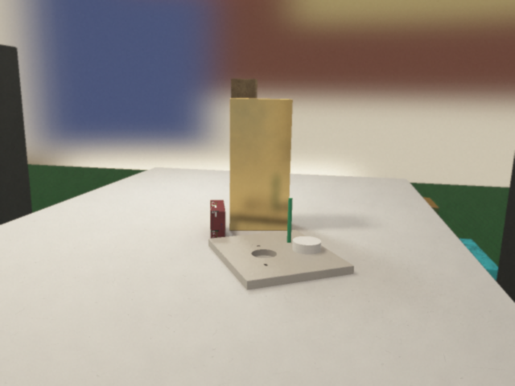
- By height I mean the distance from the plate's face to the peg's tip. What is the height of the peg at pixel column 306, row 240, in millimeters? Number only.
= 12
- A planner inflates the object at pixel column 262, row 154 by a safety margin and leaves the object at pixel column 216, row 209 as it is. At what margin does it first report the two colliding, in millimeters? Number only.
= 8
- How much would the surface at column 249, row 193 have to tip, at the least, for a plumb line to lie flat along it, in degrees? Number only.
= 0
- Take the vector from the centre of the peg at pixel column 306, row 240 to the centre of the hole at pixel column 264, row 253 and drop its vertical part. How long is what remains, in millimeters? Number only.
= 57
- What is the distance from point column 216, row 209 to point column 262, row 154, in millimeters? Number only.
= 108
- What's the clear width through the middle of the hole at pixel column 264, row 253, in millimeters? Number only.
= 32
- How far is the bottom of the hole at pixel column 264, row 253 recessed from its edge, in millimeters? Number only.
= 8
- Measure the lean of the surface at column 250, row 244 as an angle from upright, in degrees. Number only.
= 90
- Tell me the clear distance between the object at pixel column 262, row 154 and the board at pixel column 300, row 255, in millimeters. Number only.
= 29
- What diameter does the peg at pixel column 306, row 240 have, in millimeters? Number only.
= 36
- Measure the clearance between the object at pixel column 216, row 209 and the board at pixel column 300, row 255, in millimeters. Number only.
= 5
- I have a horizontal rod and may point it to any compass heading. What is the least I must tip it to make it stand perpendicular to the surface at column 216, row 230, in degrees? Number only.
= 0
